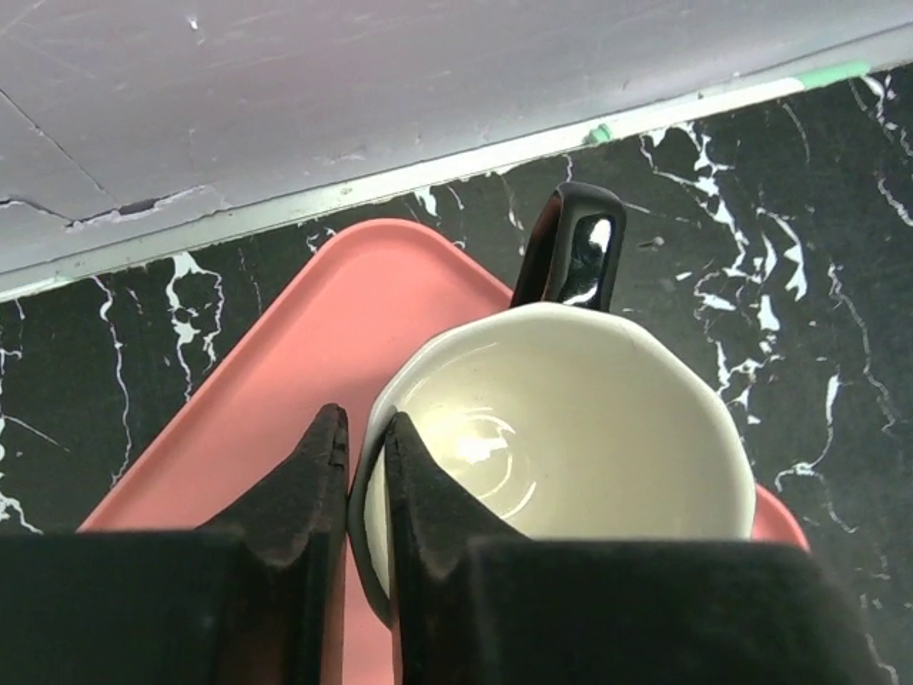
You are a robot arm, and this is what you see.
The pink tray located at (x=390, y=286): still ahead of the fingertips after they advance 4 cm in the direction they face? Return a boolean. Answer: True
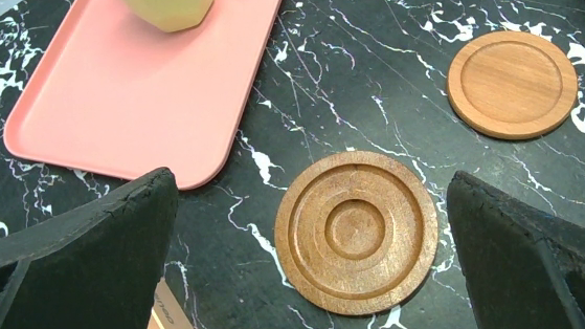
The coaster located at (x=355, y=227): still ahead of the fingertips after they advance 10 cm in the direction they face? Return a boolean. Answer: False
